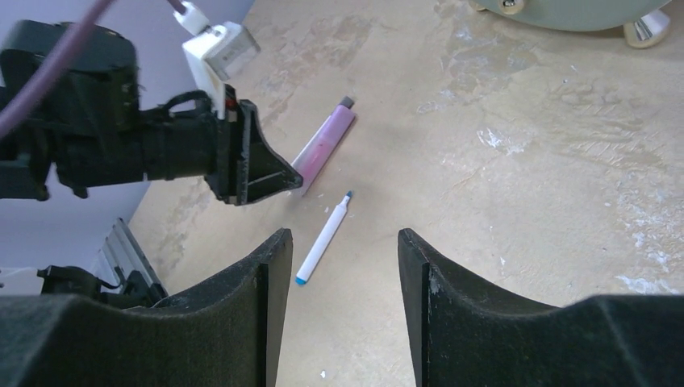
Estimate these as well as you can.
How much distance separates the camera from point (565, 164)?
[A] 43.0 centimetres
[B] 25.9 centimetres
[B] 25.9 centimetres

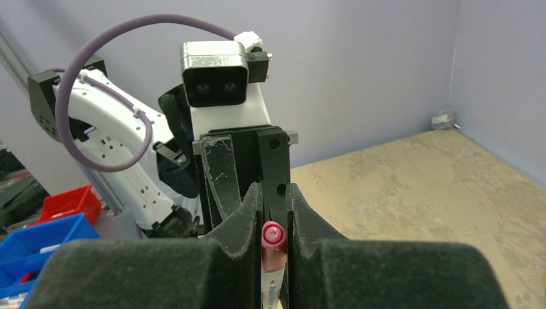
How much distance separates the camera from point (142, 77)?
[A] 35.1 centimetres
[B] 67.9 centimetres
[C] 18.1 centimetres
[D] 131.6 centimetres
[B] 67.9 centimetres

